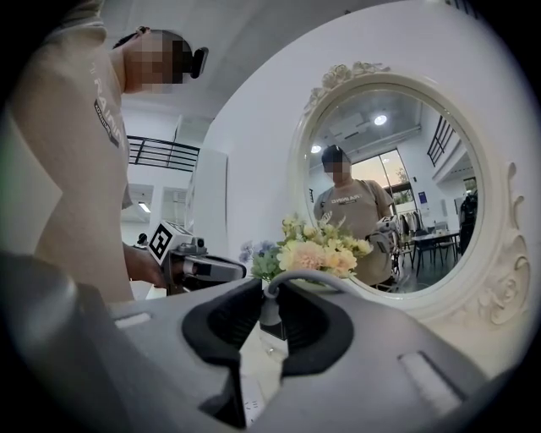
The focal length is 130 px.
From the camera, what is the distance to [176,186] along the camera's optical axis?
2.602 meters

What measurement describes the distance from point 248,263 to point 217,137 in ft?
6.076

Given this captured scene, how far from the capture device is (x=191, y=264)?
0.601ft

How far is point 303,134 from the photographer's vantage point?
0.374 metres

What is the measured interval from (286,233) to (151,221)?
3.153 metres

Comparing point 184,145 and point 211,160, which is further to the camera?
point 184,145

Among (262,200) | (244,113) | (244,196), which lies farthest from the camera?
(244,113)

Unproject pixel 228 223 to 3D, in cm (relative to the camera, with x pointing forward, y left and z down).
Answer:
(95.1, 32.2, 6.2)

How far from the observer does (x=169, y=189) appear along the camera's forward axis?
8.513 feet

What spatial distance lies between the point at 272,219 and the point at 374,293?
1.367 ft

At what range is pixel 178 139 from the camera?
2.945 m

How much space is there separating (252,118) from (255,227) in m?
0.759

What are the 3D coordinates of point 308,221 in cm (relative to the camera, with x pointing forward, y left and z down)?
(34.2, -10.5, 1.5)

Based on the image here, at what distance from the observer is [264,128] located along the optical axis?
2.072 ft

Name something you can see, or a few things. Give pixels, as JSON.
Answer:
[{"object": "grey plug", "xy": [269, 309]}, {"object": "cord", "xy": [314, 276]}]

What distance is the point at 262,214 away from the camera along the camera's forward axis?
1.938ft

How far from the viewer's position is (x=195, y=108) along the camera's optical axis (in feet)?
9.433

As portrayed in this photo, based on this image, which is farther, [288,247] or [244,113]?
[244,113]
